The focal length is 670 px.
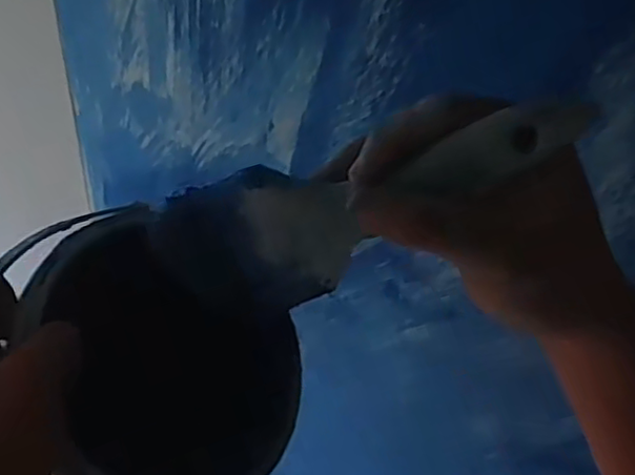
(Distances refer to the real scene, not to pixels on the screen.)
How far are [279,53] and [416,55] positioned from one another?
0.359 feet

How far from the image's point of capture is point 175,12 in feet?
1.71

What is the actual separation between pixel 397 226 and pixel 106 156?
0.48m

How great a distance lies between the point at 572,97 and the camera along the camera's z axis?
15.67 inches

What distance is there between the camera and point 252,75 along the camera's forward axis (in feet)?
1.70

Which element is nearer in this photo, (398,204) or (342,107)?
(398,204)

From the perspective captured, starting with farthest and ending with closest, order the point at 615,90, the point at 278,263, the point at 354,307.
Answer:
the point at 354,307, the point at 615,90, the point at 278,263

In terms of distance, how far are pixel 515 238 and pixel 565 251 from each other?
0.082ft

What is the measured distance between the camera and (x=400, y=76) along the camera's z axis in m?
0.46

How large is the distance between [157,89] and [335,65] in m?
0.18

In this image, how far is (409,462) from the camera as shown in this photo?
0.71 m

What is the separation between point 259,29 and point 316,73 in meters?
0.05

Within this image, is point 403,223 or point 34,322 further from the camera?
point 34,322

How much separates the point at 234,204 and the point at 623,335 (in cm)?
17.9

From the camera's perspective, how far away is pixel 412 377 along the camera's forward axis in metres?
0.62

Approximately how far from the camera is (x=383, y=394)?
2.141ft

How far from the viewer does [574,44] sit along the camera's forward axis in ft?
1.26

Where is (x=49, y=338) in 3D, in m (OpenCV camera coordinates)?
(-0.114, 0.043, 0.287)

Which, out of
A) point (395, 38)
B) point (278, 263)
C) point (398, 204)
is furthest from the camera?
point (395, 38)

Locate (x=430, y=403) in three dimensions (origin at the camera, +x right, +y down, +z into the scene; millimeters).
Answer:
(105, 153, 624)

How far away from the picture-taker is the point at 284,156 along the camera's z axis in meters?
0.55

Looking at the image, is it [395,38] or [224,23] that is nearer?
[395,38]

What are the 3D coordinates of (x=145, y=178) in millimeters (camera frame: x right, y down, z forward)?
(-168, -58, 657)
